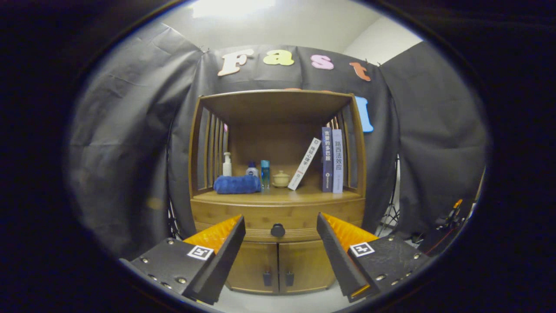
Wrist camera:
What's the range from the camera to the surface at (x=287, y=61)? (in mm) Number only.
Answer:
834
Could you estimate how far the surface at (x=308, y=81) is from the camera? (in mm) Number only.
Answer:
827
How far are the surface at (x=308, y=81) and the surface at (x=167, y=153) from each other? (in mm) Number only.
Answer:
1044
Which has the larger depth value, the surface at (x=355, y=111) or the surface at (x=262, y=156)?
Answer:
surface at (x=262, y=156)
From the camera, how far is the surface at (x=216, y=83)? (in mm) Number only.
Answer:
772
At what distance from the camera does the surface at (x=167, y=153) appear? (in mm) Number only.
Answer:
624
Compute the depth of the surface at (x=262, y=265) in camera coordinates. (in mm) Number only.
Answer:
358
